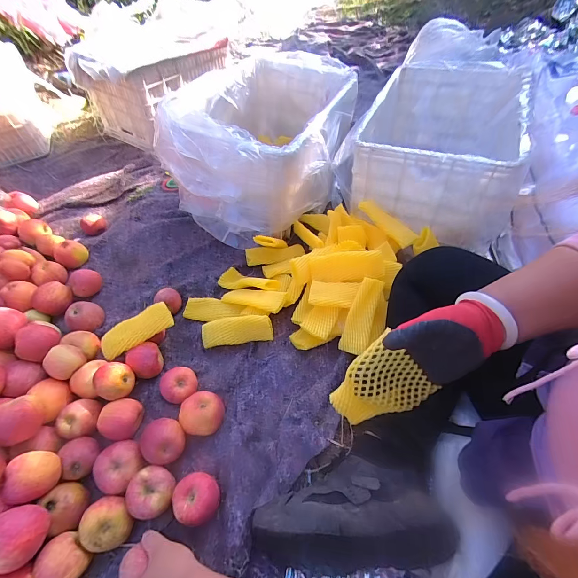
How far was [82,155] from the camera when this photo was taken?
48.98 inches

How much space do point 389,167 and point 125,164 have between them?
1015 millimetres

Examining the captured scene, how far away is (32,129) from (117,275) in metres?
0.838

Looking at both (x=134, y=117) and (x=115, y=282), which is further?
(x=134, y=117)

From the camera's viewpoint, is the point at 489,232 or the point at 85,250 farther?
the point at 85,250

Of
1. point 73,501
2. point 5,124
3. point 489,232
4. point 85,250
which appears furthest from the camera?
point 5,124

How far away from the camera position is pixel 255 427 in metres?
0.573

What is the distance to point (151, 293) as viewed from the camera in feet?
2.527

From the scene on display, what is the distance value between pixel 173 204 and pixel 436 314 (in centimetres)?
86.1

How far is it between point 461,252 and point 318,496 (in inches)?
19.15

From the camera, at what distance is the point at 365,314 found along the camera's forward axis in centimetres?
61.7

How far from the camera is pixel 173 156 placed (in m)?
0.688

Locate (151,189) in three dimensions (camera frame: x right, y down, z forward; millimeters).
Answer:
(-469, -339, 1076)

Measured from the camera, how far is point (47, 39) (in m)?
1.849

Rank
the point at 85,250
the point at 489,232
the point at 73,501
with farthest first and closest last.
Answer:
1. the point at 85,250
2. the point at 489,232
3. the point at 73,501

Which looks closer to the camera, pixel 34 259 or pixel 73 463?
pixel 73 463

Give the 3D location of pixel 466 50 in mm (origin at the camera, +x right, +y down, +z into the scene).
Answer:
(815, -1097, 1448)

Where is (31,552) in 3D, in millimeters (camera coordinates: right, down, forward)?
(-355, 365, 436)

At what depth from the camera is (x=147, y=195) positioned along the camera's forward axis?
105.4 cm

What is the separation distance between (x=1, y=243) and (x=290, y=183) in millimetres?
800

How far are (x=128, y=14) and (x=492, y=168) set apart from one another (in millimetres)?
2512

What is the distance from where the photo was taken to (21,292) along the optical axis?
29.58 inches

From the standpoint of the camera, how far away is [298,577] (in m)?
0.475
